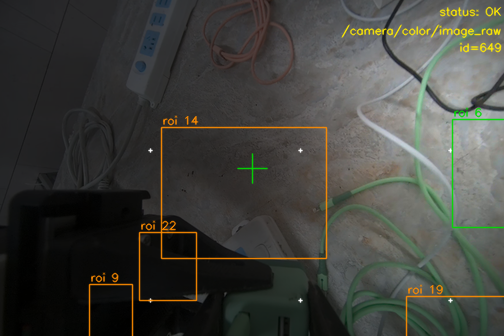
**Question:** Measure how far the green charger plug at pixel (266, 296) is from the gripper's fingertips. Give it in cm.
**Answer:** around 0.9 cm

